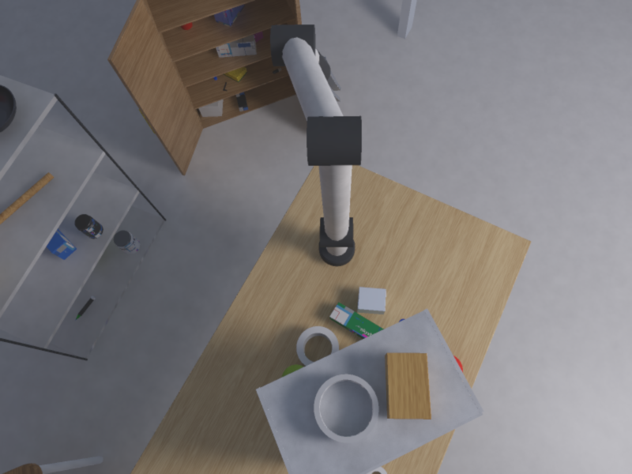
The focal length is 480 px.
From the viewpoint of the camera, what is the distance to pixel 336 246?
1.24m

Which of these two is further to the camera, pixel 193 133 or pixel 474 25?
pixel 474 25

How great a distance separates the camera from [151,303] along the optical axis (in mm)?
2152

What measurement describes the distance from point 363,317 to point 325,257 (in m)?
0.20

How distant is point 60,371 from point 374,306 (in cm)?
153.3

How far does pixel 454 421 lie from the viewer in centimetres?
68.4

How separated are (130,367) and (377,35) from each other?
2093mm

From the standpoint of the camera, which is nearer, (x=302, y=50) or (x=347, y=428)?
(x=347, y=428)

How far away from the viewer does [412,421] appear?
0.69m

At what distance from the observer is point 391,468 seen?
3.876 ft

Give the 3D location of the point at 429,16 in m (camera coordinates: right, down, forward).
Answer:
(0.628, -1.219, 2.658)

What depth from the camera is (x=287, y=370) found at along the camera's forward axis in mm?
1219

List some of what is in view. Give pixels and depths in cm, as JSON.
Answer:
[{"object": "block", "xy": [408, 386], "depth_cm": 67.3}, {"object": "box", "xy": [354, 321], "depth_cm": 127.8}]

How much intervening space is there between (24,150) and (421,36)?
6.579 ft

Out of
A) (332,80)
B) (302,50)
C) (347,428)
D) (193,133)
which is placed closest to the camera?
(347,428)

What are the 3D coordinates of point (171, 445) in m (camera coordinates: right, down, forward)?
(-0.368, 0.533, 1.224)

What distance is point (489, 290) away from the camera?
1.33 metres

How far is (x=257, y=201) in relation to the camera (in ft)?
7.57
